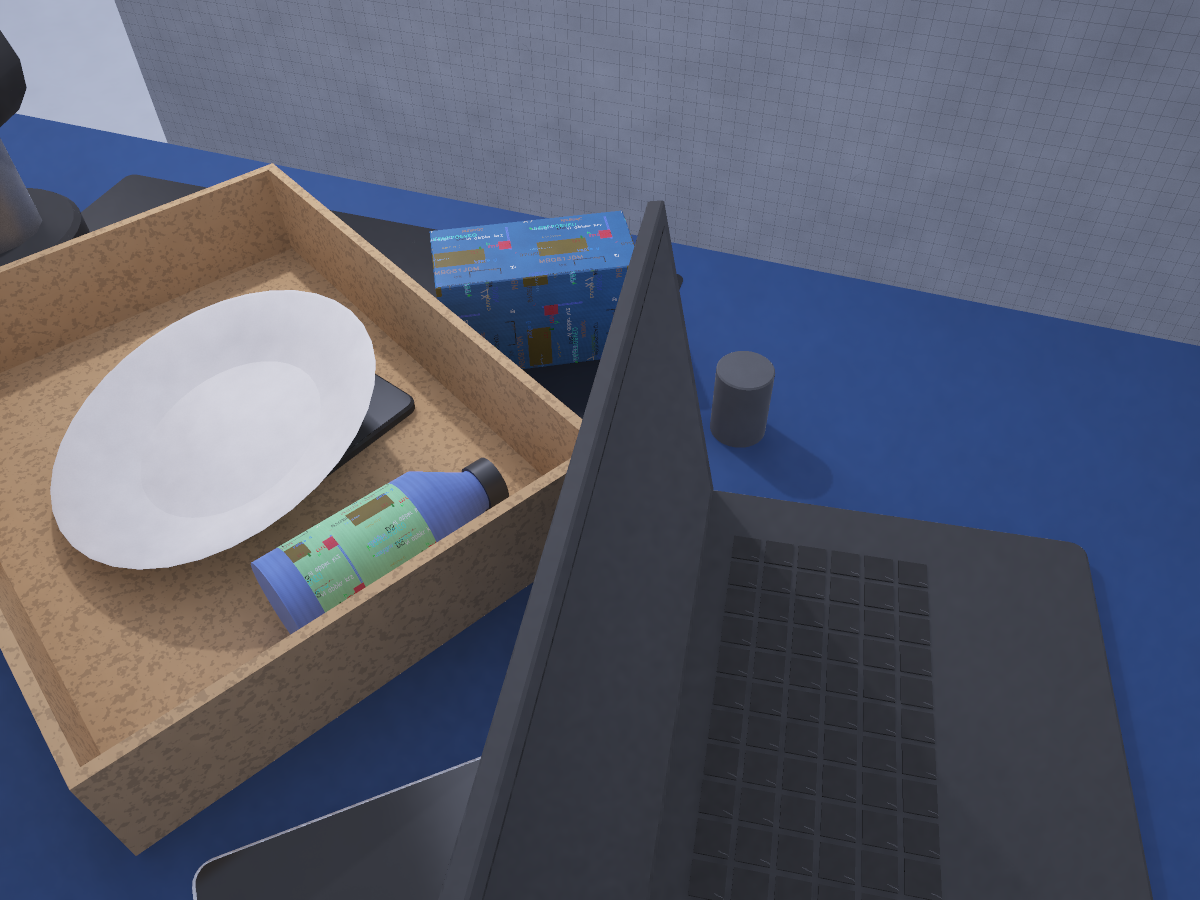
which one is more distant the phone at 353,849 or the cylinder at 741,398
The cylinder is the more distant one.
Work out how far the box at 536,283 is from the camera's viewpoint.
The box at 536,283 sits about 62.2 cm away.
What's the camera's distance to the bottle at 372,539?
Roughly 49.6 cm from the viewpoint.
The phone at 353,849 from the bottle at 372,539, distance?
About 15.1 cm.
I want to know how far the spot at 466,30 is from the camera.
Depth: 101.9 cm.
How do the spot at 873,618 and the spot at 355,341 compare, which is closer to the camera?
The nearer one is the spot at 873,618.
